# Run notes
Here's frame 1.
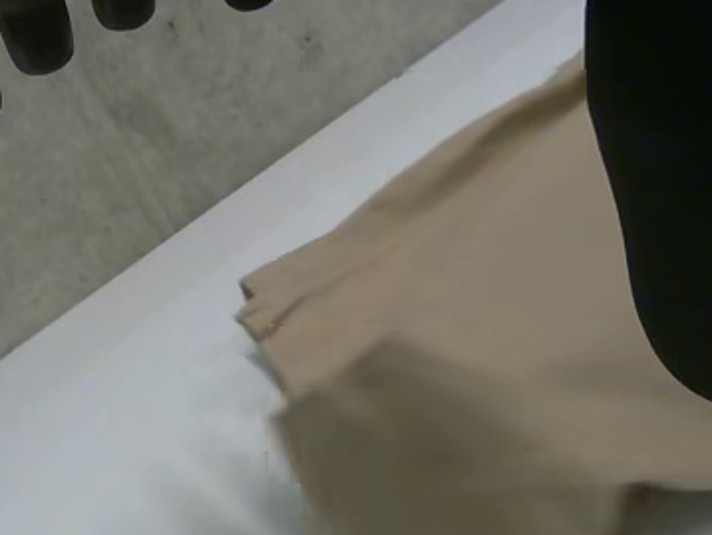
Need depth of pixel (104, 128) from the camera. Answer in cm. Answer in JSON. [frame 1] {"estimate_cm": 65.2}
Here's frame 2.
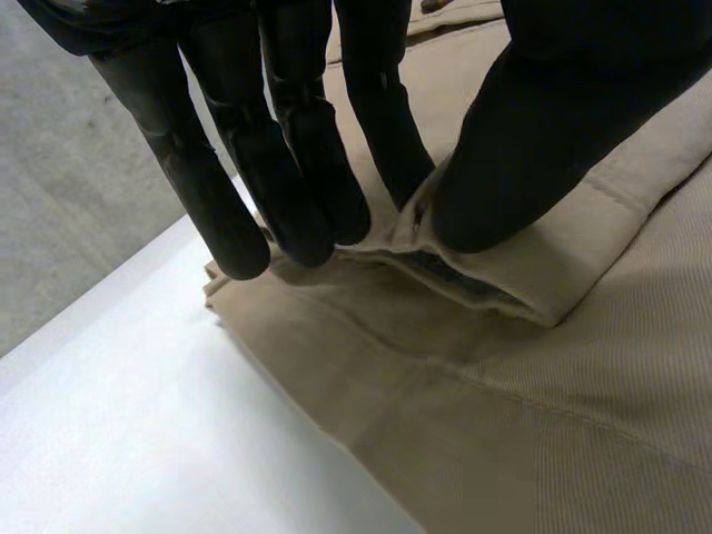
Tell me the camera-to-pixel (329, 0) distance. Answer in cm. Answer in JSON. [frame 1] {"estimate_cm": 75.7}
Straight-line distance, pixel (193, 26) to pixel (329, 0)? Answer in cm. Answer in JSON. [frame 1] {"estimate_cm": 14.2}
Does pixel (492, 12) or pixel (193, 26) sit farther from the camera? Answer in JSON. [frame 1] {"estimate": "pixel (492, 12)"}
